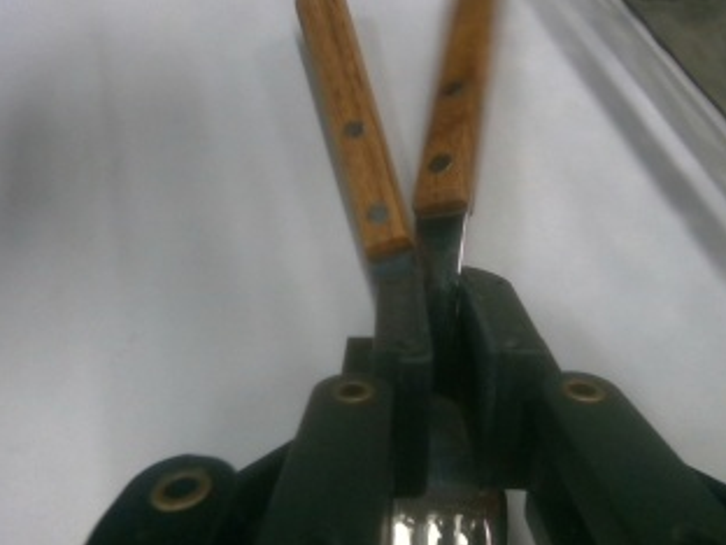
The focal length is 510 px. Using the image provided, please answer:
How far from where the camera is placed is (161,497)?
0.056 meters

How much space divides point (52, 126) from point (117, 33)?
0.148 feet

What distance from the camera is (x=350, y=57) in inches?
5.91

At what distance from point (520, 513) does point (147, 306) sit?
0.107m

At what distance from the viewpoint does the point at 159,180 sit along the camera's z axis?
0.160 metres

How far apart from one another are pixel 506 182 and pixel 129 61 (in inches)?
5.65

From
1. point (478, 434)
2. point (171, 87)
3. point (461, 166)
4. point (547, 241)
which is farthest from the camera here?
point (171, 87)

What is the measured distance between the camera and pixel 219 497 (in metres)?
0.056

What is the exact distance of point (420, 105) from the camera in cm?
15.2

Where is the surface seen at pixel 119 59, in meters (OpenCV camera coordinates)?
(-0.088, -0.077, 0.189)

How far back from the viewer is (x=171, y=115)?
0.171m

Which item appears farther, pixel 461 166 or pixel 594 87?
pixel 594 87

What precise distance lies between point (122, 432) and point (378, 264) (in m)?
0.075

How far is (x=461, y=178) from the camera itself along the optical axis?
3.96 inches

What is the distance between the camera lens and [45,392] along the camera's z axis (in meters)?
0.136

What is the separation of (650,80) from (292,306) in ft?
0.390

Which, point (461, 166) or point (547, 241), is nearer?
point (461, 166)

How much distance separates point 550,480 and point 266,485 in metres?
0.036

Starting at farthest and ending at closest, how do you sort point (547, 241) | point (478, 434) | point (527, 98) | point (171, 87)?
1. point (171, 87)
2. point (527, 98)
3. point (547, 241)
4. point (478, 434)

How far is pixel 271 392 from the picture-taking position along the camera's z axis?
0.123 meters

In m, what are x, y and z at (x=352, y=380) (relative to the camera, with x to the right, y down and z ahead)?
(-0.001, 0.015, 0.070)

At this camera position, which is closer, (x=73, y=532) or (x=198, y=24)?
(x=73, y=532)

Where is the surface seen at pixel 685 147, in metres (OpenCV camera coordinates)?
(0.085, -0.033, 0.128)
